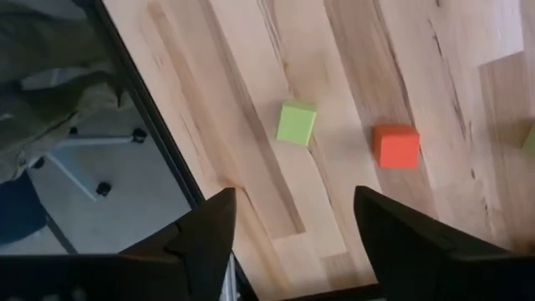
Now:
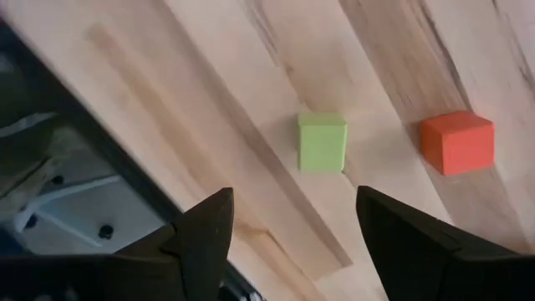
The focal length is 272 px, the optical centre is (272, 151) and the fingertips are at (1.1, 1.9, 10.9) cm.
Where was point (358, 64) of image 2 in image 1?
[335, 72]
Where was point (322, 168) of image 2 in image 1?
[291, 142]
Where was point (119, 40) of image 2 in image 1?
[168, 15]
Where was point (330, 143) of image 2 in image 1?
[301, 124]
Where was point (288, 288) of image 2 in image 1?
[252, 242]
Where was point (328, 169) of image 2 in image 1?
[296, 143]
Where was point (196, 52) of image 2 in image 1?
[221, 36]
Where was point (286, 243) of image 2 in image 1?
[256, 202]
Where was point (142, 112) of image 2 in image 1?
[172, 71]
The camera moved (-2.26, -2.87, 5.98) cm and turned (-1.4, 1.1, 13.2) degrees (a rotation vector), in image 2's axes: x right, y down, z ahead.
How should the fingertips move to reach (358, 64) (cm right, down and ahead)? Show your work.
Same point in image 1: (335, 72)
Lens distortion: small
Without the rotation = (335, 72) rotated by (1.4, -1.1, -13.2) degrees = (310, 53)
Shift in x = 310 - 358 = -48 px
Pixels from centre = 310 - 272 = 38 px
Depth = (focal length * move right - pixels from centre * move ahead) / shift = (272 * (-2.26) - 38 * 5.98) / (-48) = (-614.72 - 227.24) / (-48) = -841.96 / (-48) = 17.5 cm
Right of the camera = (x - centre x) * depth / focal length = (358 - 272) * 17.5 / 272 = 5.5 cm
Down from the camera = (y - centre y) * depth / focal length = (64 - 151) * 17.5 / 272 = -5.6 cm
Offset = (right, down, depth) - fingertips = (5.5, -5.6, 17.5) - (1.1, 1.9, 10.9) = (4.4, -7.5, 6.6) cm
Would the fingertips close on that exact spot? no
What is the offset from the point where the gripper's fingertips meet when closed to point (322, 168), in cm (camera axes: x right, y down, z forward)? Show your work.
Same point in image 1: (291, 142)
Lens distortion: small
Without the rotation = (291, 142) rotated by (1.4, -1.1, -13.2) degrees = (283, 132)
Shift in x = 283 - 322 = -39 px
Pixels from centre = 283 - 272 = 11 px
Depth = (focal length * move right - pixels from centre * move ahead) / shift = (272 * (-2.26) - 11 * 5.98) / (-39) = (-614.72 - 65.78) / (-39) = -680.5 / (-39) = 17.4 cm
Right of the camera = (x - centre x) * depth / focal length = (322 - 272) * 17.4 / 272 = 3.2 cm
Down from the camera = (y - centre y) * depth / focal length = (168 - 151) * 17.4 / 272 = 1.1 cm
Offset = (right, down, depth) - fingertips = (3.2, 1.1, 17.4) - (1.1, 1.9, 10.9) = (2.1, -0.8, 6.5) cm
Would the fingertips close on that exact spot? no
